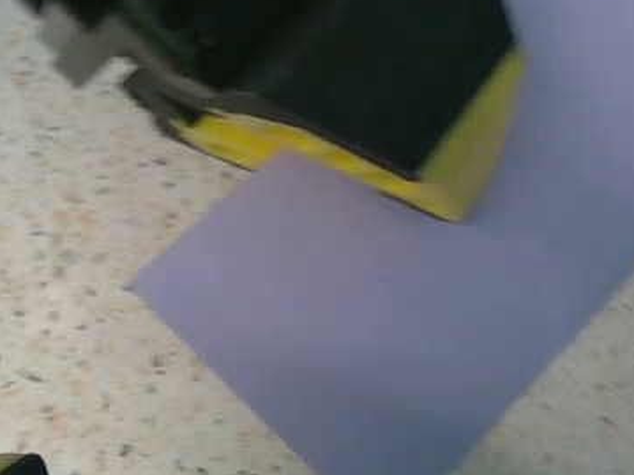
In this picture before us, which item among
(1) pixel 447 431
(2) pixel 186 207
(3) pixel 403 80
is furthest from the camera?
(2) pixel 186 207

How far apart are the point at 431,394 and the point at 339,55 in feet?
0.35

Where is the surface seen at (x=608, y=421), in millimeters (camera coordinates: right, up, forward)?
(82, -52, 189)

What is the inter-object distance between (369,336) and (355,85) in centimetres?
8.9

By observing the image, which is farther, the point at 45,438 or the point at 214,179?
the point at 214,179

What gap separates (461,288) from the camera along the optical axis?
192 mm

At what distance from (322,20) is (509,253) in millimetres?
108

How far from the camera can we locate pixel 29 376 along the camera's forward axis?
19.8 cm

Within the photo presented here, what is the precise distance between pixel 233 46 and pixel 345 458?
118 mm

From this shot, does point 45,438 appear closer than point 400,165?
No

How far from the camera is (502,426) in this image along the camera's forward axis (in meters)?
0.19

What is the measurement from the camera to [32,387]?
19.7 cm

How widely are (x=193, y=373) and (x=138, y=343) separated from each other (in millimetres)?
18

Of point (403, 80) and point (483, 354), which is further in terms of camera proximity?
point (483, 354)

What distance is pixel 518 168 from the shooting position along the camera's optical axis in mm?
205

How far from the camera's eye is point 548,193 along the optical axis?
20.4cm

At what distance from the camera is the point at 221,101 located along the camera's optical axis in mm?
116

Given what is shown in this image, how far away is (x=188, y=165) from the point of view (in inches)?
8.47

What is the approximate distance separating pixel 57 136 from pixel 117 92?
23 millimetres

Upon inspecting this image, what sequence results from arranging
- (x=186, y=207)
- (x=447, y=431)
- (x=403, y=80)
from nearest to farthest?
1. (x=403, y=80)
2. (x=447, y=431)
3. (x=186, y=207)

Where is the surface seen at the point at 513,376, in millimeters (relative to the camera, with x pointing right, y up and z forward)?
(55, -39, 192)

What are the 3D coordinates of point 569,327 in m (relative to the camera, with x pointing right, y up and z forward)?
(0.073, -0.026, 0.196)

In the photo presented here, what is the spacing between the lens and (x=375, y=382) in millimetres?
188
